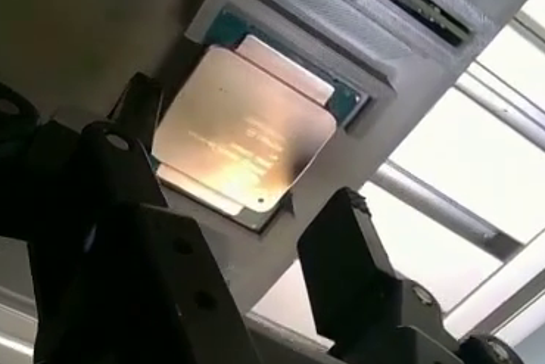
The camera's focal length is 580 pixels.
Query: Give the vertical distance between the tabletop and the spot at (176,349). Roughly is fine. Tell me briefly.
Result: Its height is 111 mm.
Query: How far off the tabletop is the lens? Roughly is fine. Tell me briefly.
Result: The camera is at 159 mm.
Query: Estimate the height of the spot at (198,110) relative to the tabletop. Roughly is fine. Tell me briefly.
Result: It's 17 mm up.
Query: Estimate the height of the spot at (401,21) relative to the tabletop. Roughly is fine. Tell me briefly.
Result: Its height is 27 mm.
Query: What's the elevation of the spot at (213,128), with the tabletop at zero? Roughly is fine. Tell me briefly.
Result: It's 18 mm up.
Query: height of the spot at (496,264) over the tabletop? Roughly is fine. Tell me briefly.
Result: Its height is 0 mm.
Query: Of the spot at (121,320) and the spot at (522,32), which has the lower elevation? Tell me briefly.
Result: The spot at (522,32) is lower.
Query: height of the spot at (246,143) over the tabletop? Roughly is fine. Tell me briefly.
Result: It's 18 mm up.
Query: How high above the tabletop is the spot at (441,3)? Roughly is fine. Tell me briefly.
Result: It's 29 mm up.
